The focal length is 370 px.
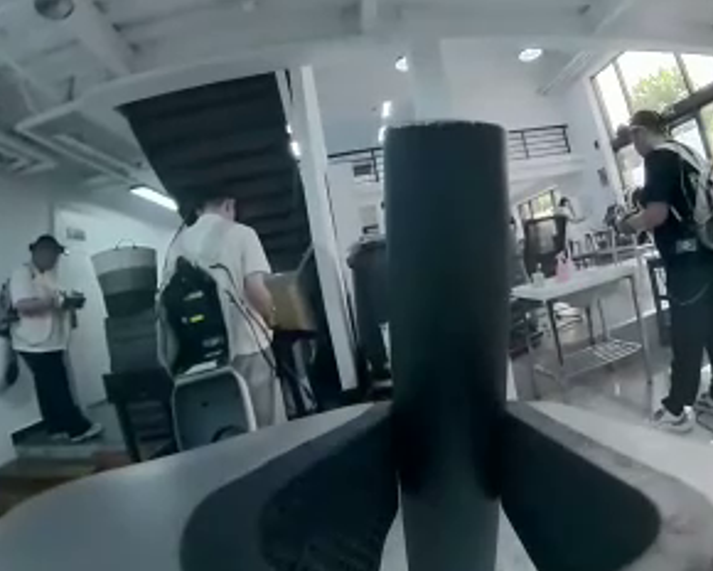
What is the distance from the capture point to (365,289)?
372.7 cm

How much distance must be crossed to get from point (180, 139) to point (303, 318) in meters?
2.873

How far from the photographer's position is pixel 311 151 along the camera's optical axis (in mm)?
3808

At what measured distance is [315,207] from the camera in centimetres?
377.4

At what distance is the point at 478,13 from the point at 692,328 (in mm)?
3859

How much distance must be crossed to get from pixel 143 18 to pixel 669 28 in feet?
21.928

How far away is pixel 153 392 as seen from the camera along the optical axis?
265.0 cm

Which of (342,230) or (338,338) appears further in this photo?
(342,230)

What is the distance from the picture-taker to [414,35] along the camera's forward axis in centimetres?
330.9

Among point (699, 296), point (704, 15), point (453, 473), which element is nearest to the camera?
point (453, 473)

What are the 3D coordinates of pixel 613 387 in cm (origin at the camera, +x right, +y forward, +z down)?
(241.2, 307.1, 110.6)

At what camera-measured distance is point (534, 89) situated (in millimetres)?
6826

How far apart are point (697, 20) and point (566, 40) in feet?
8.701

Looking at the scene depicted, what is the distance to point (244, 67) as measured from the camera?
344.6 cm

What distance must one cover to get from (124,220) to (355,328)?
464.6 cm

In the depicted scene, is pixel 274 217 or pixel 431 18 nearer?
pixel 431 18

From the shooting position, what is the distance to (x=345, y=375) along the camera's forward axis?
12.226 feet

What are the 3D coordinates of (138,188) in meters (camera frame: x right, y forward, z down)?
(-3.602, 5.798, -1.434)

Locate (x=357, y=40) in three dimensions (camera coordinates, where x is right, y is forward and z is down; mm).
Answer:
(-90, 3296, -2451)

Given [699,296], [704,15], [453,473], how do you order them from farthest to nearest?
[704,15], [699,296], [453,473]

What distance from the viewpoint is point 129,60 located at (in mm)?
3188

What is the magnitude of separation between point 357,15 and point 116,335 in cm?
395.1
